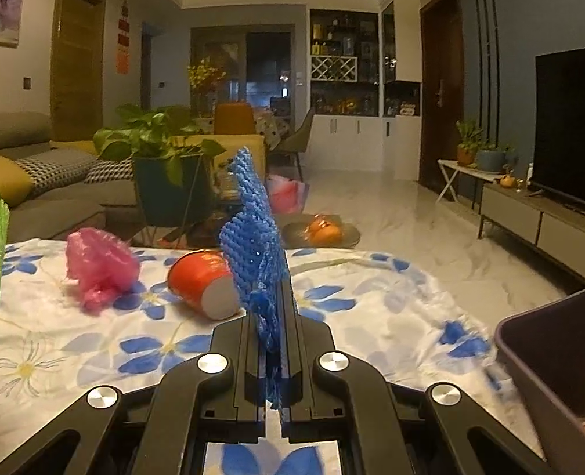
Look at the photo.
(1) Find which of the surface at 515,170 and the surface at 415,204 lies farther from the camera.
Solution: the surface at 415,204
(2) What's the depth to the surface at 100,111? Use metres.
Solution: 3.17 metres
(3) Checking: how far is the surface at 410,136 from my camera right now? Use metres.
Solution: 4.35 metres
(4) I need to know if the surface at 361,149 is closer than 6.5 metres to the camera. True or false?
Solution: true
